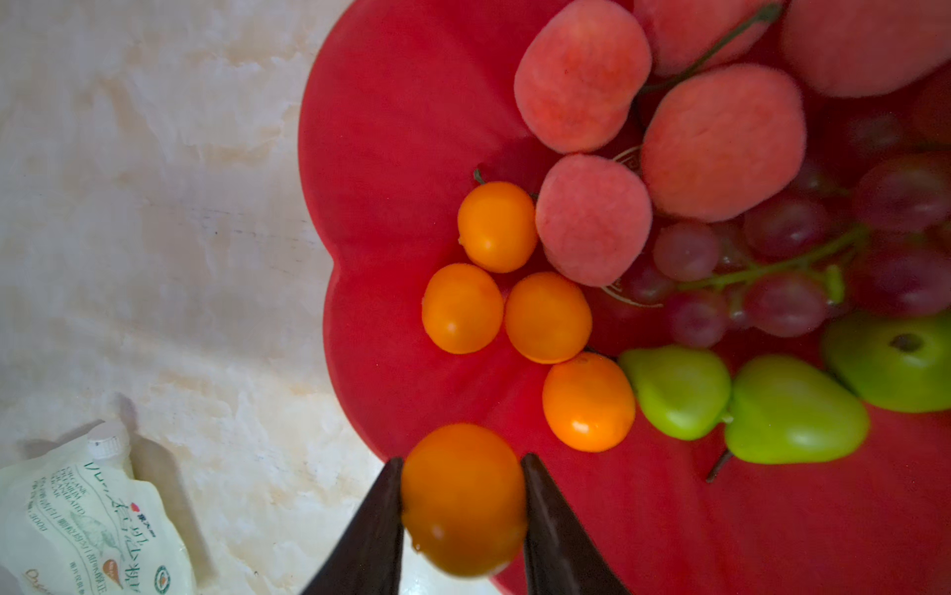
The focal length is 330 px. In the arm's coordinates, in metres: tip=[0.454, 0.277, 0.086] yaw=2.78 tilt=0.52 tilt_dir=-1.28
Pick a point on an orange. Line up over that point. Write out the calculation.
Orange: at (463, 480)
Spot straight below the gripper: (459, 473)
Error right in the image ≈ 0.006 m
Error up in the image ≈ 0.009 m (as if seen from straight overhead; perspective puts the point's pixel below the landing spot)
Image right, in the arm's axes = (cos(yaw), sin(yaw)) = (cos(2.78), sin(2.78)) = (-0.935, 0.354)
Image up, in the arm's axes = (-sin(yaw), cos(yaw)) = (-0.354, -0.935)
Move = error right × image right + error up × image up = 0.006 × (-0.935, 0.354) + 0.009 × (-0.354, -0.935) = (-0.009, -0.006) m
New position = tip + move = (0.454, 0.277) + (-0.009, -0.006) = (0.445, 0.271) m
Distance to move = √((-0.009)² + (-0.006)²) = 0.011 m
Already lined up (within 0.02 m)? 0.011 < 0.02, so yes
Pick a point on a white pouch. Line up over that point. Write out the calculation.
White pouch: at (90, 538)
Spot straight below the gripper: (459, 473)
Error right in the image ≈ -0.341 m
Error up in the image ≈ -0.156 m
Image right, in the arm's axes = (cos(yaw), sin(yaw)) = (cos(2.78), sin(2.78)) = (-0.935, 0.354)
Image up, in the arm's axes = (-sin(yaw), cos(yaw)) = (-0.354, -0.935)
Move = error right × image right + error up × image up = -0.341 × (-0.935, 0.354) + (-0.156) × (-0.354, -0.935) = (0.374, 0.025) m
New position = tip + move = (0.454, 0.277) + (0.374, 0.025) = (0.828, 0.302) m
Distance to move = √(0.374² + 0.025²) = 0.375 m
Already lined up (within 0.02 m)? 0.375 ≥ 0.02, so no
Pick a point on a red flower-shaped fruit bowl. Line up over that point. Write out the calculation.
Red flower-shaped fruit bowl: at (407, 112)
Spot straight below the gripper: (459, 473)
Error right in the image ≈ -0.032 m
Error up in the image ≈ 0.109 m
Image right, in the arm's axes = (cos(yaw), sin(yaw)) = (cos(2.78), sin(2.78)) = (-0.935, 0.354)
Image up, in the arm's axes = (-sin(yaw), cos(yaw)) = (-0.354, -0.935)
Move = error right × image right + error up × image up = -0.032 × (-0.935, 0.354) + 0.109 × (-0.354, -0.935) = (-0.009, -0.113) m
New position = tip + move = (0.454, 0.277) + (-0.009, -0.113) = (0.445, 0.164) m
Distance to move = √((-0.009)² + (-0.113)²) = 0.113 m
Already lined up (within 0.02 m)? 0.113 ≥ 0.02, so no
